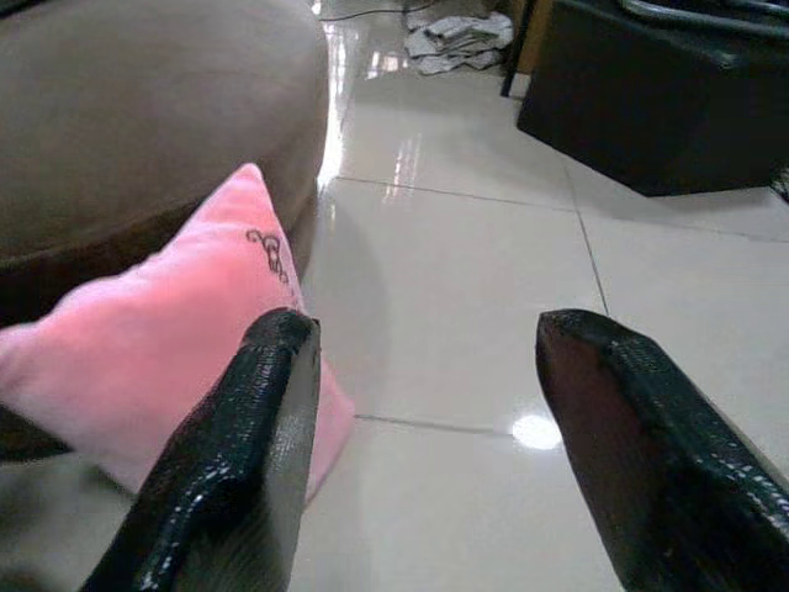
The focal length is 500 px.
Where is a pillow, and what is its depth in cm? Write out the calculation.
Position in the image: (160, 344)
Endpoints: (43, 428), (291, 260)
Size in pixels = √((291 − 43)² + (428 − 260)²) = 300 px
Actual size ≈ 23.2 cm
Depth = focal length × actual size ÷ size in pixels = 500 × 23.2 ÷ 300 = 38.7 cm
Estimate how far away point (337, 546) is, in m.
0.582
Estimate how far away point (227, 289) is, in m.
0.400
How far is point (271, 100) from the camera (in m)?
0.521
